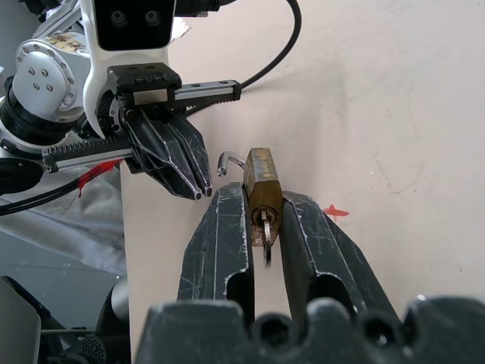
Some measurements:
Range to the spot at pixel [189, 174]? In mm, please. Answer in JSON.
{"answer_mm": 140}

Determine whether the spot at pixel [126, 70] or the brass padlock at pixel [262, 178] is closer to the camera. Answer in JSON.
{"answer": "brass padlock at pixel [262, 178]"}

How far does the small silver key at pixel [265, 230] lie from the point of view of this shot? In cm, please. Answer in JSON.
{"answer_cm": 8.6}

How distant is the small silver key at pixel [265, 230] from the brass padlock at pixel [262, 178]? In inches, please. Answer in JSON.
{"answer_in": 0.6}

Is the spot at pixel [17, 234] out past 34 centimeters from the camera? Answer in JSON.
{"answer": true}

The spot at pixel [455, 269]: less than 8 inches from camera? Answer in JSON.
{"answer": true}

